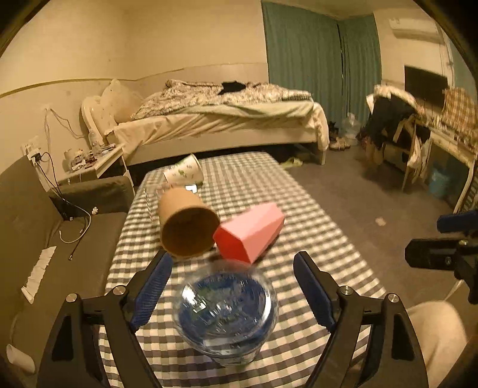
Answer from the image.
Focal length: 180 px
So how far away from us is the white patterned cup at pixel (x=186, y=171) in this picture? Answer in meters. 0.400 m
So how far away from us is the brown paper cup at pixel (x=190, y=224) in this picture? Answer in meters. 0.297 m
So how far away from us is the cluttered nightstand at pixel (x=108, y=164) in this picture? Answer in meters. 1.007 m
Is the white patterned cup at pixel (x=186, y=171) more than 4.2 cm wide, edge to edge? yes
